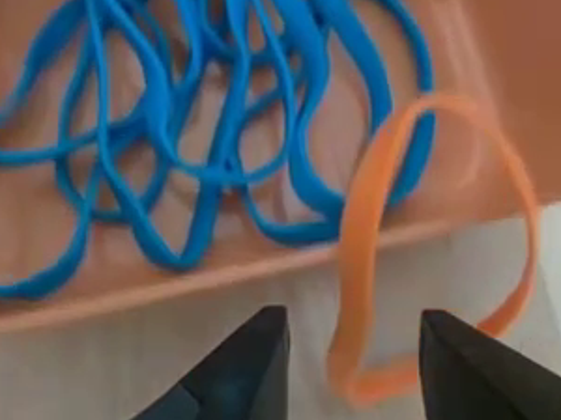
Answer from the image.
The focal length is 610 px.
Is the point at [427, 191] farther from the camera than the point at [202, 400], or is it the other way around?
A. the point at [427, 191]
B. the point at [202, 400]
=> A
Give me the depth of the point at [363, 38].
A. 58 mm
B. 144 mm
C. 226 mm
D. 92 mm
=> B
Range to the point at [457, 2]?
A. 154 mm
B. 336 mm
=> A
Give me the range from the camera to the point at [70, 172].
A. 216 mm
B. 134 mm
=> B
